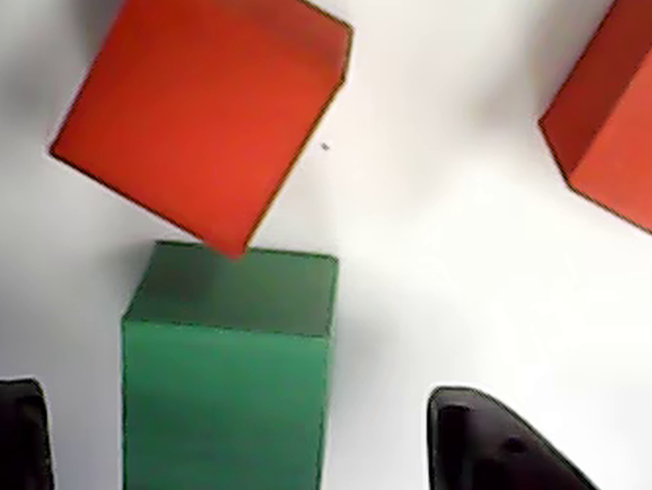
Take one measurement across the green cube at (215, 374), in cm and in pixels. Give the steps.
Actual span ≈ 2.0 cm
Edges: (122, 367), (329, 384)
Span in the image = √((329 - 122)² + (384 - 367)²) = 208 px
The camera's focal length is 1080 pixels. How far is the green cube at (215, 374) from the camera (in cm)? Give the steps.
Distance from the camera = focal length · actual span / span in the image = 1080 · 2.0 / 208 = 10.4 cm
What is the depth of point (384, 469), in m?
0.130
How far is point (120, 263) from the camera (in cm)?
12.3
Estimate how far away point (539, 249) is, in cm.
11.9
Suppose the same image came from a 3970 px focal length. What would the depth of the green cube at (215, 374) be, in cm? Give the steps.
Distance from the camera = focal length · actual span / span in the image = 3970 · 2.0 / 208 = 38.2 cm
